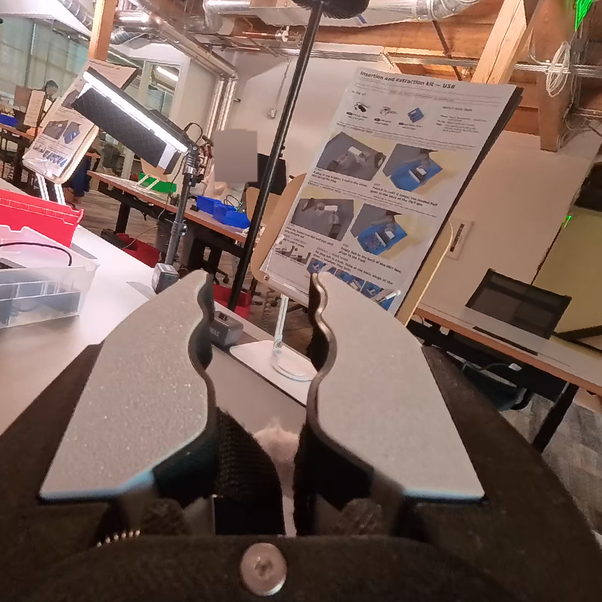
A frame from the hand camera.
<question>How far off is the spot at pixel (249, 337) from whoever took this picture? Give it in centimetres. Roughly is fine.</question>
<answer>86 cm</answer>
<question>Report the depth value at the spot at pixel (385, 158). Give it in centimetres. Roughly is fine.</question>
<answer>70 cm</answer>
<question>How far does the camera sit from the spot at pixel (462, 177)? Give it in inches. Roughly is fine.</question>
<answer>25 in</answer>
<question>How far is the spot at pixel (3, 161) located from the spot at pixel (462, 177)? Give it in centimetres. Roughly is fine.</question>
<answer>591 cm</answer>
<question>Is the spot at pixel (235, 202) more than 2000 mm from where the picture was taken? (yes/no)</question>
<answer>yes</answer>
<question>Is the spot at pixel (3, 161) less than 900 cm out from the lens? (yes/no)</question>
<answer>yes</answer>
